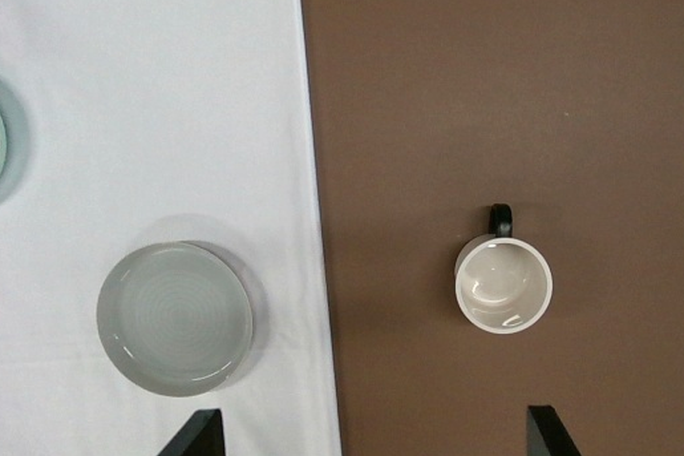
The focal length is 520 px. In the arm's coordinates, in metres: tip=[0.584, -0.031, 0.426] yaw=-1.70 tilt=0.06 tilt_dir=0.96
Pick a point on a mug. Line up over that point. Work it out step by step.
Mug: pixel (505, 283)
Where the gripper would land: (417, 248)
Error right in the picture ≈ 0.099 m
Error up in the picture ≈ -0.040 m
Picture right, in the arm's axes = (cos(yaw), sin(yaw)) = (cos(-1.70), sin(-1.70)) = (-0.129, -0.992)
Picture up, in the arm's axes = (-sin(yaw), cos(yaw)) = (0.992, -0.129)
Move = error right · picture right + error up · picture up = 0.099 · (-0.129, -0.992) + (-0.040) · (0.992, -0.129) = (-0.052, -0.093) m
New position = tip + move = (0.584, -0.031) + (-0.052, -0.093) = (0.532, -0.124) m
Distance to move = √((-0.052)² + (-0.093)²) = 0.107 m
Lined up to begin with (within 0.02 m)? 0.107 ≥ 0.02, so no
